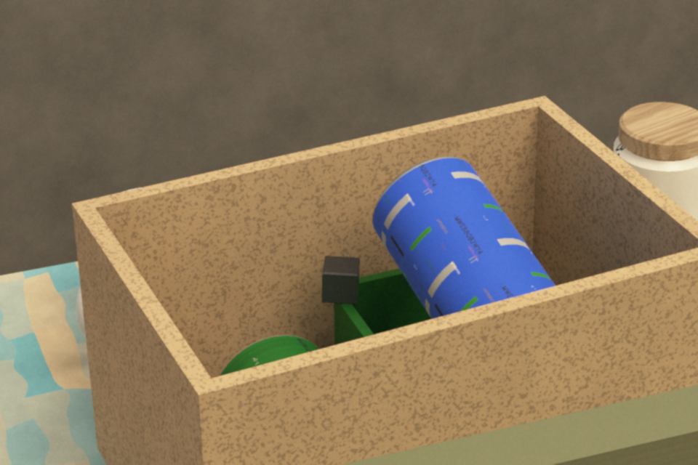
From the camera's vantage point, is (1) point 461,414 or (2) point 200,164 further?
(2) point 200,164

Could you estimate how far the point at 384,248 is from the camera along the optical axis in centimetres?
113.2

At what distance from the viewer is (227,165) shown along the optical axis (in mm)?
1659

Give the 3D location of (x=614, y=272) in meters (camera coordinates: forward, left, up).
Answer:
(0.968, -0.137, -0.021)

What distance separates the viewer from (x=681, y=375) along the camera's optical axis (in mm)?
1014

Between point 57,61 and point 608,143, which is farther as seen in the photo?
point 608,143

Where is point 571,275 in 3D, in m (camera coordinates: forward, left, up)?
(1.140, -0.136, -0.026)

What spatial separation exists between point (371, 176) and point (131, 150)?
1.826 feet

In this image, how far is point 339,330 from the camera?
3.606ft

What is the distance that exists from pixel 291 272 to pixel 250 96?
1.782 feet

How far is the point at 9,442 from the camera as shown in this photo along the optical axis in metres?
1.130

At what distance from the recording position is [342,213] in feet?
3.629

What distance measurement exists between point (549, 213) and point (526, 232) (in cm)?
2.9

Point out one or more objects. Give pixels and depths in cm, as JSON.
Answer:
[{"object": "block", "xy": [340, 280], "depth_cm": 107.9}]

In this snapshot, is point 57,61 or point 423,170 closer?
point 423,170

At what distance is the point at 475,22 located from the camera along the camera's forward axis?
65.76 inches

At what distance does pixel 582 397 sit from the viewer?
989 mm
